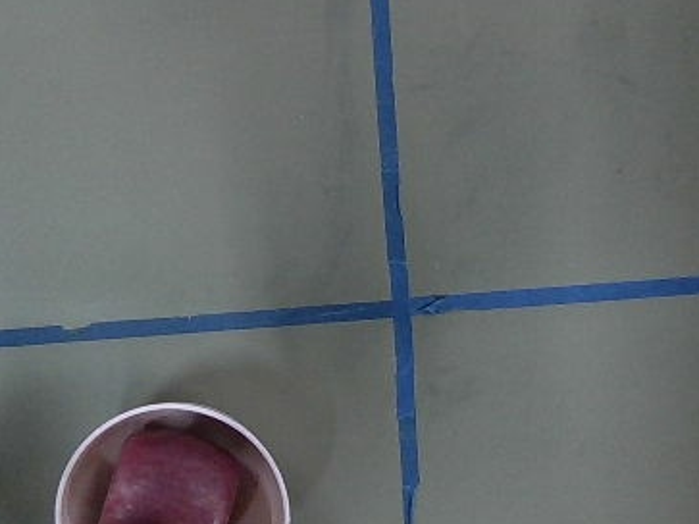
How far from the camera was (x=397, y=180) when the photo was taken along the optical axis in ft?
1.620

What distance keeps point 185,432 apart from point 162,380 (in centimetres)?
3.7

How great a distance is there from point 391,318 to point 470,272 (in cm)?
5.0

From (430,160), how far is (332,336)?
0.110 metres

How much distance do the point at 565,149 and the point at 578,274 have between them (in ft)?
0.225

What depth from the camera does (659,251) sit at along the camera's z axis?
504mm

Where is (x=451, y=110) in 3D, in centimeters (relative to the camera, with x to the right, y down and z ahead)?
(5.5, -8.2, 49.3)

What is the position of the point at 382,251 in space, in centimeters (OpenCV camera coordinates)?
(1.8, -0.6, 49.5)

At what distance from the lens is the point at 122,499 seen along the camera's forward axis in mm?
431

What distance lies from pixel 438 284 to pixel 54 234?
21.3cm

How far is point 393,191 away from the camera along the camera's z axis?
1.621 ft

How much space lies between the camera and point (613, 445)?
0.508 metres

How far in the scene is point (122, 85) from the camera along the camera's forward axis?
482 mm

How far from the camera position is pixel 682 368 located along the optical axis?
508 millimetres

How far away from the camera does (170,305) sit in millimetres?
490

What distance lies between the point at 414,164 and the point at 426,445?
0.156m

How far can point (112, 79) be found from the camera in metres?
0.481

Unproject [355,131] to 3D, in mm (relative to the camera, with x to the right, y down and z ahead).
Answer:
(3, -71, 491)
